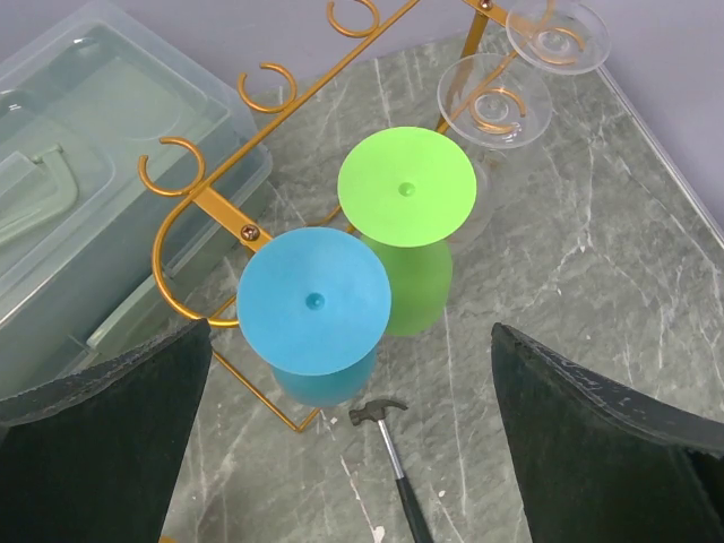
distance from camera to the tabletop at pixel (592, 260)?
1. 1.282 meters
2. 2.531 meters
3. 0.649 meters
3.
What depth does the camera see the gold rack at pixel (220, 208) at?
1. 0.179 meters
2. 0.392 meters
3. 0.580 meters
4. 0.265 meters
4.
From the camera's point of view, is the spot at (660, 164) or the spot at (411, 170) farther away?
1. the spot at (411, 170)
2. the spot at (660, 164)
2.
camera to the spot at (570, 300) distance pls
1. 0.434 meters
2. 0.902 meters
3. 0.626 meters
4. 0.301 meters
3.
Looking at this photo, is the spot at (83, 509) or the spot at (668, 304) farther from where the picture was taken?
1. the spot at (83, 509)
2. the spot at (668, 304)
2.
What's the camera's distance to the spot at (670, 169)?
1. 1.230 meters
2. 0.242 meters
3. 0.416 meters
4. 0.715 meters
4.
